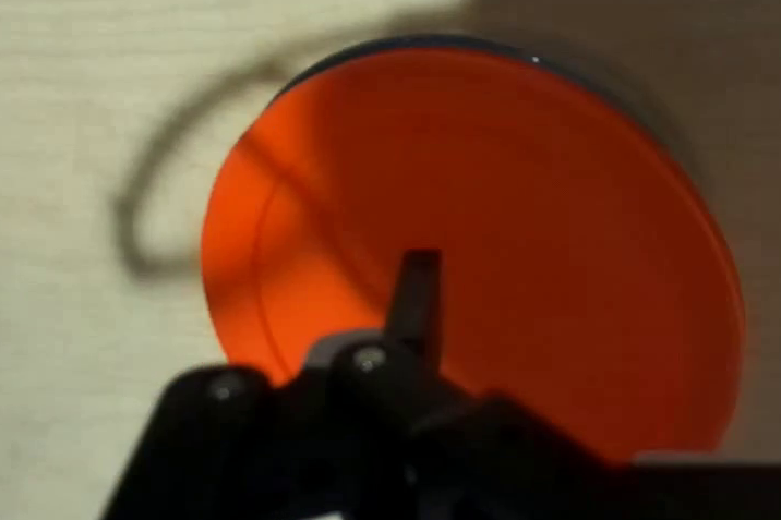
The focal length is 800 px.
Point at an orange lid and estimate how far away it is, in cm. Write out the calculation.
Position in the image: (434, 145)
Edges: (218, 175), (739, 295)
Span in the image = sqrt((739 - 218)^2 + (295 - 175)^2) = 535 px
Actual span: about 13.9 cm
Distance = focal length * actual span / span in the image = 800 * 13.9 / 535 = 20.8 cm
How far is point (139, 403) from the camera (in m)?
0.384
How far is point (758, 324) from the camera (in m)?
0.281
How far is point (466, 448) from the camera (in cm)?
8.9
